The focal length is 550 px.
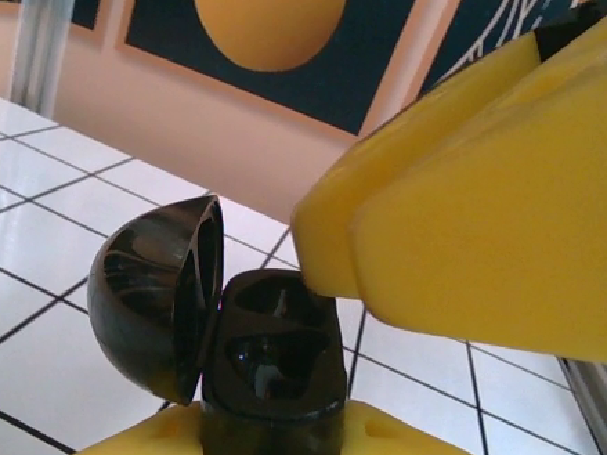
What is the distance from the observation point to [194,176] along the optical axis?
68.7cm

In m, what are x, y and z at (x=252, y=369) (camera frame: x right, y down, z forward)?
(-0.008, 0.021, 0.079)

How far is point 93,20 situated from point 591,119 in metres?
0.71

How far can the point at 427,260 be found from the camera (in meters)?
0.06

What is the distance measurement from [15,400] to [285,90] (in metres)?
0.47

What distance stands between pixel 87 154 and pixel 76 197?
0.384 ft

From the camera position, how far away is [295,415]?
6.6cm

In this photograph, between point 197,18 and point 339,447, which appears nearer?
point 339,447

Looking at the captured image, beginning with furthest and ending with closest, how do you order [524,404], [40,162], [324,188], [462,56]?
[462,56]
[40,162]
[524,404]
[324,188]

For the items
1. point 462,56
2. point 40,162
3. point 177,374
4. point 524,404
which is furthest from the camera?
point 462,56

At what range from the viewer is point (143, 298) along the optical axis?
0.07m

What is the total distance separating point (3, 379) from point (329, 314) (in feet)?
0.82

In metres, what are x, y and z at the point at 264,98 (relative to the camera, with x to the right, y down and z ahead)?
(-0.047, -0.152, 0.649)

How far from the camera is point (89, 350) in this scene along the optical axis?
0.31m

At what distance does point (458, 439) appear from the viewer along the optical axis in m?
0.38

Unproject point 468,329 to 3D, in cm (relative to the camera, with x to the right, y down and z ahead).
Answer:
(1.8, 1.2, 6.3)

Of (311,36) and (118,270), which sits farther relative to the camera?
(311,36)

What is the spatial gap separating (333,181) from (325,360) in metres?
0.03

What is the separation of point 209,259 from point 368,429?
37 mm

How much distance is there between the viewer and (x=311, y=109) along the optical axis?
2.110ft

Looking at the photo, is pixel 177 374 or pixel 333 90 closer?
pixel 177 374

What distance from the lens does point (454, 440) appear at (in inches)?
14.86

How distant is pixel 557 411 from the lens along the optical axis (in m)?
0.47
